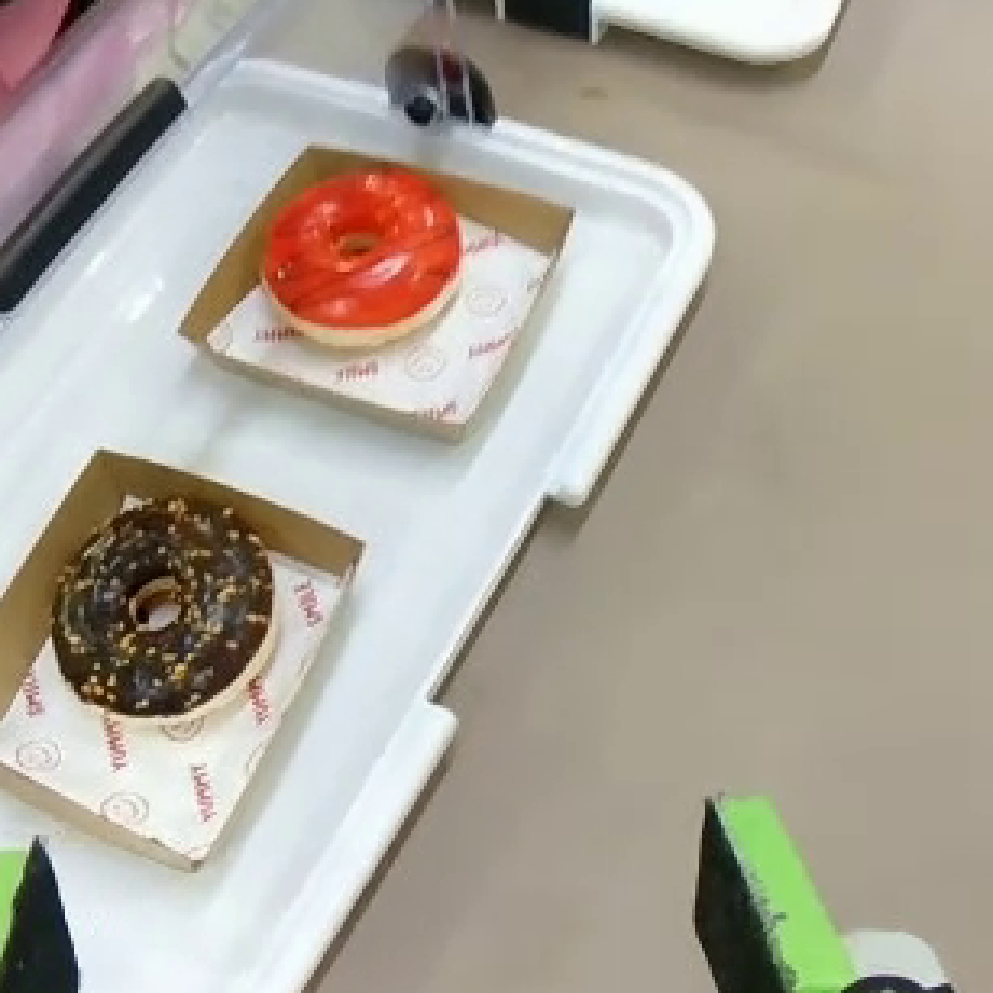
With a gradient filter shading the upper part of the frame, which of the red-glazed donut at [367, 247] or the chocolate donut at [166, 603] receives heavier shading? the red-glazed donut
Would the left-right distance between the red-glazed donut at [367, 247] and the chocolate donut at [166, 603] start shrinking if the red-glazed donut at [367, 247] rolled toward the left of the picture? yes
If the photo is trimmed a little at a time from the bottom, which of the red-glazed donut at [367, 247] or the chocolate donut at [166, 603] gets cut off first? the chocolate donut
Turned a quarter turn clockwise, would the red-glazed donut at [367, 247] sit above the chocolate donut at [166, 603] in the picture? no
